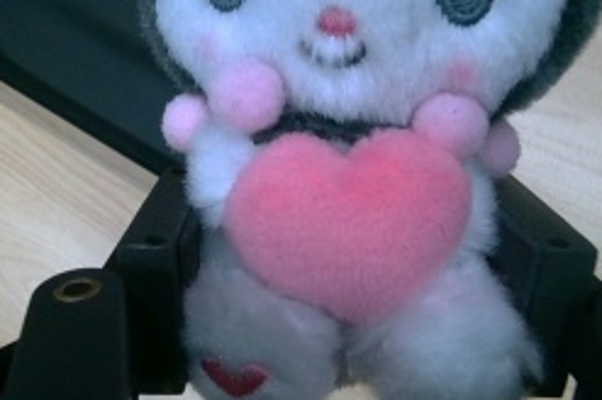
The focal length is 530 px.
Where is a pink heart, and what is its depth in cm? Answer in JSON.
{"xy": [344, 223], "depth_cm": 5.7}
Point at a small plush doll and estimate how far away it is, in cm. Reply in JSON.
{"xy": [371, 15], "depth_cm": 5.9}
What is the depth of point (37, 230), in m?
0.300
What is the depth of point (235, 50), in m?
0.063
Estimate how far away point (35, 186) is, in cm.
30.4
